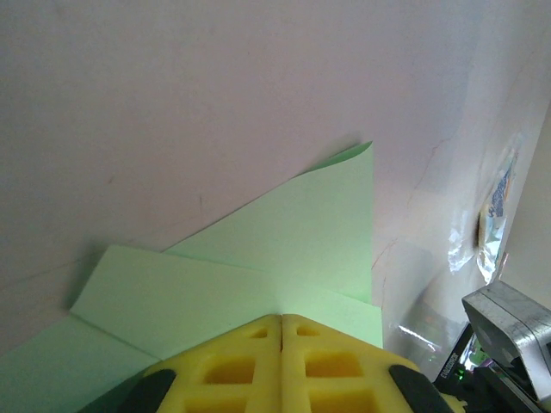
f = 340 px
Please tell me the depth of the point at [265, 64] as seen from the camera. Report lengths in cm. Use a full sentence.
The z-distance from the camera to the point at [265, 64] is 6.7 cm.
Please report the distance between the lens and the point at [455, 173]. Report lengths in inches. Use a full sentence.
Seen from the camera, the point at [455, 173] lies at a depth of 7.5 in.
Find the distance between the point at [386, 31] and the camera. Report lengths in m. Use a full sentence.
The point at [386, 31] has a depth from the camera of 0.096 m.
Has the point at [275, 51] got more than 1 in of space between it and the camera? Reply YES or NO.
YES.
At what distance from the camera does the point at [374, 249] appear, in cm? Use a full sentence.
The camera sees the point at [374, 249] at a depth of 13.4 cm.
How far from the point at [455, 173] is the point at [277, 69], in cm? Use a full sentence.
The Euclidean distance from the point at [277, 69] to the point at [455, 173] measures 15.9 cm.
